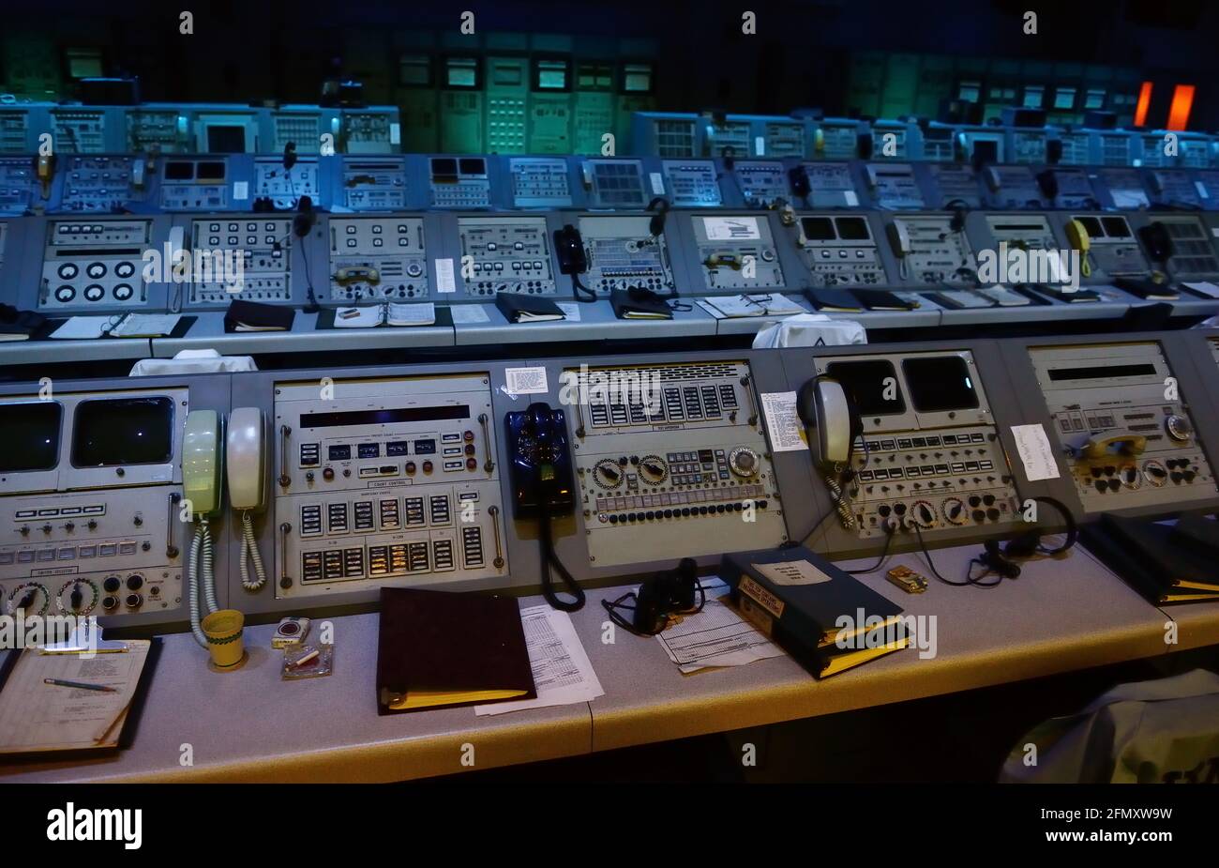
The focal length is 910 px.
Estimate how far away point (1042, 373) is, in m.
1.993
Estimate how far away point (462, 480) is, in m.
1.632
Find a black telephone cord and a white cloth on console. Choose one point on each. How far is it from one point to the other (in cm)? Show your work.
Black telephone cord: pixel (557, 566), depth ≈ 158.7 cm
White cloth on console: pixel (193, 363), depth ≈ 222.8 cm
Offset across the image ≈ 100.7 cm
Depth offset = 222.8 - 158.7 = 64.1 cm
Total distance = √(offset across the image² + depth offset²) = √(100.7² + 64.1²) = 119.4 cm
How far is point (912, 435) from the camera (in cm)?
184.6
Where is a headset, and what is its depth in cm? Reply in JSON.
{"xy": [1027, 545], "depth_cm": 169.6}
